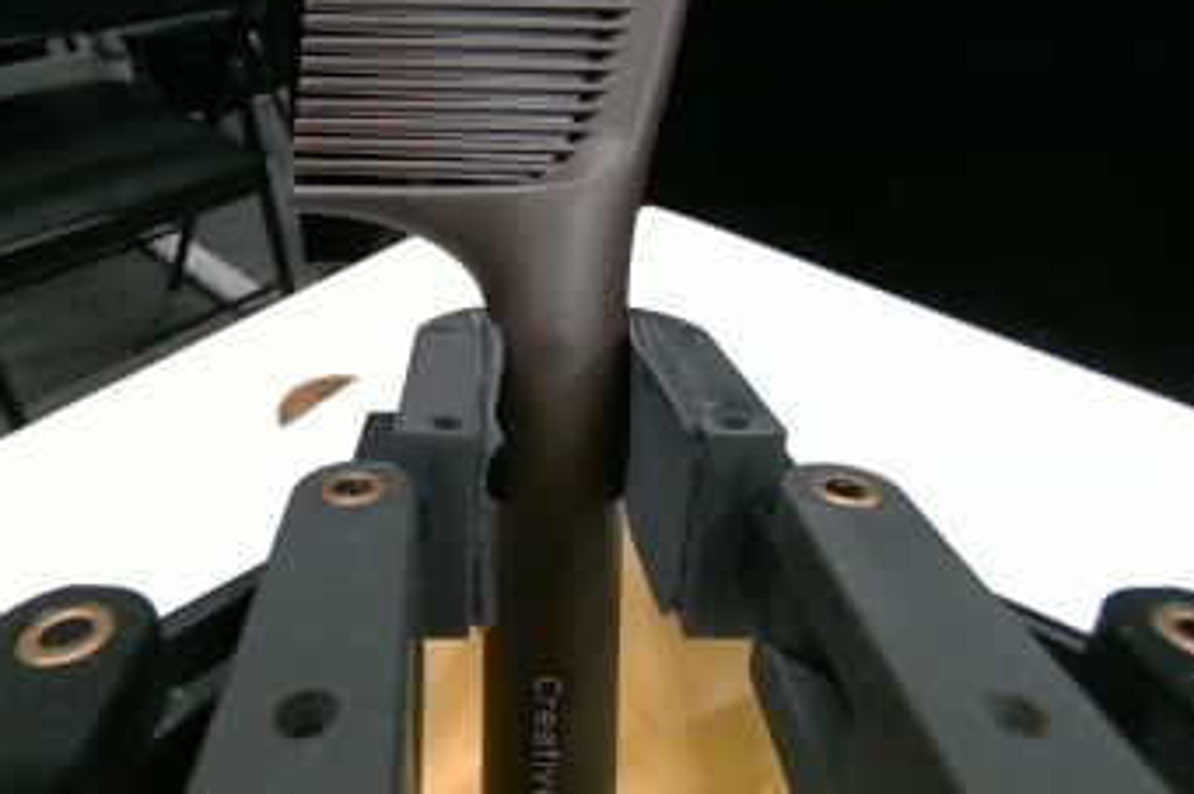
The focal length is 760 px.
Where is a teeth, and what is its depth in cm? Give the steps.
Pixel: (460, 43)
Edge pixels: (302, 69), (614, 69)
Apparent size = 614 - 302 = 312 px
Physical size ≈ 4.1 cm
Depth = focal length · physical size / apparent size = 760 · 4.1 / 312 = 10.0 cm
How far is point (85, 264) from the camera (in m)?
1.54
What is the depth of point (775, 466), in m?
0.08
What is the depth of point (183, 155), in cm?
99.0
